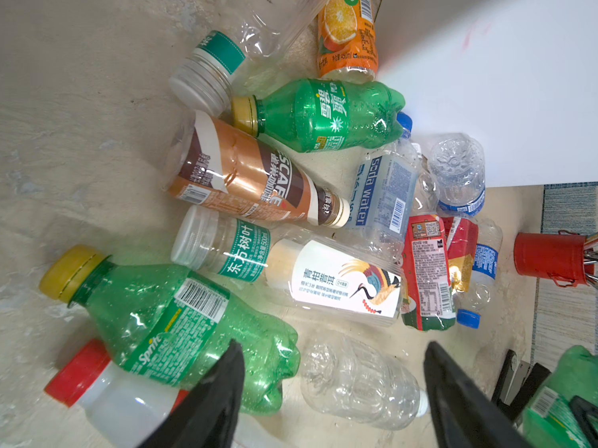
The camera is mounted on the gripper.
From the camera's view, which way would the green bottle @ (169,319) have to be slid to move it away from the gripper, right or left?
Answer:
left
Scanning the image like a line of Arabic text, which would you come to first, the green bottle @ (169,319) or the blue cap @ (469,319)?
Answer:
the blue cap
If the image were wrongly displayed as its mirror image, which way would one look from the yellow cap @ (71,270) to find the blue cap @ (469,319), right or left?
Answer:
left
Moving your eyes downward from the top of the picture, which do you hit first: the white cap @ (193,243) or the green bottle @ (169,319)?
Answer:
the white cap
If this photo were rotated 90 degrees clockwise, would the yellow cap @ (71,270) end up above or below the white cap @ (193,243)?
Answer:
above
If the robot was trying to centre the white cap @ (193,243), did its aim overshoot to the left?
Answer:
no
